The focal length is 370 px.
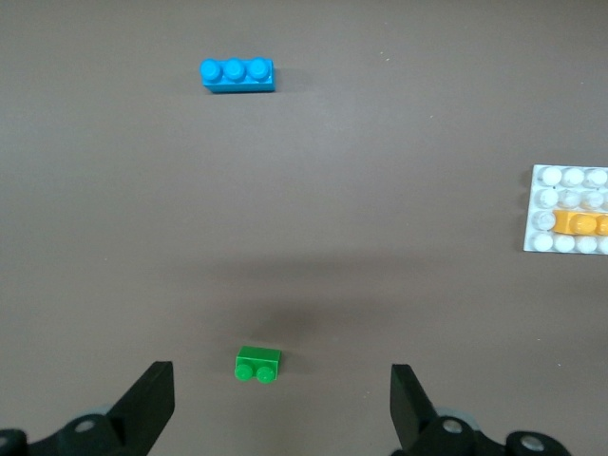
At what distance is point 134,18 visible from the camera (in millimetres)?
516

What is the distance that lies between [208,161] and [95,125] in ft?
0.572

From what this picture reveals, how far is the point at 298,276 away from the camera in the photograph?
56.3 cm

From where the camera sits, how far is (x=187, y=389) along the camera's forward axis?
59.2 centimetres

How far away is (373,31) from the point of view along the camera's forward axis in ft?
1.684

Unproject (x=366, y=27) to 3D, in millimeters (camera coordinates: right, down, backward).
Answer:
(83, -288, -512)

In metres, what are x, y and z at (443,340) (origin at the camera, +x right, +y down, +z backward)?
(0.212, 0.169, -0.572)

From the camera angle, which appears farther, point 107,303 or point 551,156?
point 107,303

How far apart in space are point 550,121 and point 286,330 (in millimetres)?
497

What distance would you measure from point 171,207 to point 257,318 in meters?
0.215

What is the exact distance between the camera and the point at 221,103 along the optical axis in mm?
530

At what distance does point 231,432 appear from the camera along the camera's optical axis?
60.2 cm

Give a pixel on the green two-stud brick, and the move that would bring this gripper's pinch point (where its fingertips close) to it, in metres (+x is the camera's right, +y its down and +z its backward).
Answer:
(258, 364), offset (-0.060, 0.132, -0.376)

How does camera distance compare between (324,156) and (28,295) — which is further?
(28,295)

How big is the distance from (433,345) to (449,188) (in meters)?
0.244

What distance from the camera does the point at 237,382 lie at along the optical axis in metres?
0.589

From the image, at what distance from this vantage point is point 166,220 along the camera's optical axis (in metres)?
0.554
